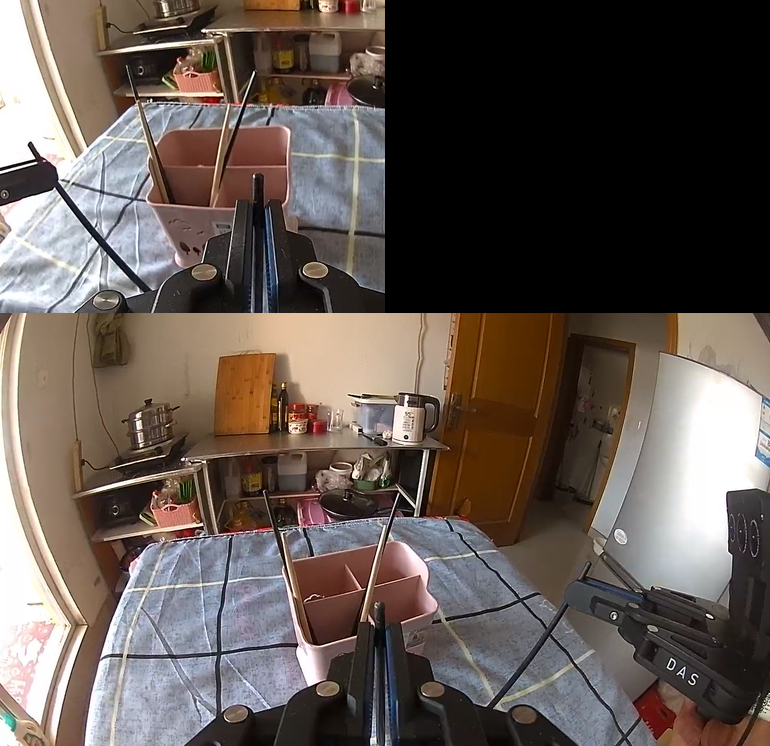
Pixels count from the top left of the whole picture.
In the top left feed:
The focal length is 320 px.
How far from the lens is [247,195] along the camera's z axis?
1.078ft

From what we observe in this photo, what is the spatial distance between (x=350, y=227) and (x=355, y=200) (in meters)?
0.047

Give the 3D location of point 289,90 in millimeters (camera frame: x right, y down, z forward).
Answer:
(531, -364, 1666)

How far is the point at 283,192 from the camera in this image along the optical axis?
31.1 cm

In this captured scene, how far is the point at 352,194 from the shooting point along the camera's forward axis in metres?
0.393

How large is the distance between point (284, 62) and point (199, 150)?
133.6cm

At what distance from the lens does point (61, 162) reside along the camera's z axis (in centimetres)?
196.4

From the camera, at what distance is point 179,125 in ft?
2.205

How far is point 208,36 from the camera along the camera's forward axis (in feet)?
4.302

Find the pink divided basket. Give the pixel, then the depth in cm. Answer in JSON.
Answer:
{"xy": [206, 222], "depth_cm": 31.3}

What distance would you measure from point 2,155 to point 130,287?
106.34 inches

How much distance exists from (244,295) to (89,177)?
55.3cm

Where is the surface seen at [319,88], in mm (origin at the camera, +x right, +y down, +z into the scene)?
(676, -364, 1564)

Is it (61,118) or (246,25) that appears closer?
(246,25)

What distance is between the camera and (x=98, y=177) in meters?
0.579

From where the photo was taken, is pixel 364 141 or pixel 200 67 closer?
pixel 364 141

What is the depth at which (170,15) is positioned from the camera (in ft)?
4.783

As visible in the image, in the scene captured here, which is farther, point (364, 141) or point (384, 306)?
point (364, 141)
